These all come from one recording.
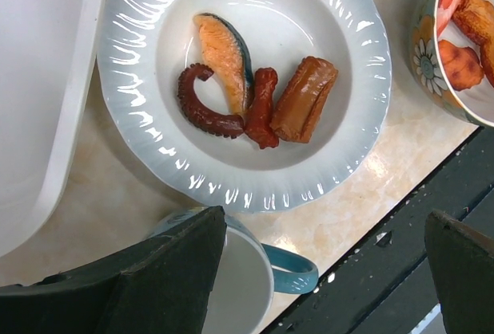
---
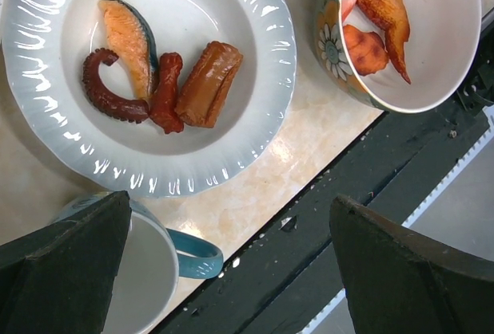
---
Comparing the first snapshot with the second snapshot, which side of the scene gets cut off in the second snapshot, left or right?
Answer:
Left.
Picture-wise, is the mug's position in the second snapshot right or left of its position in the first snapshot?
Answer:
Left.
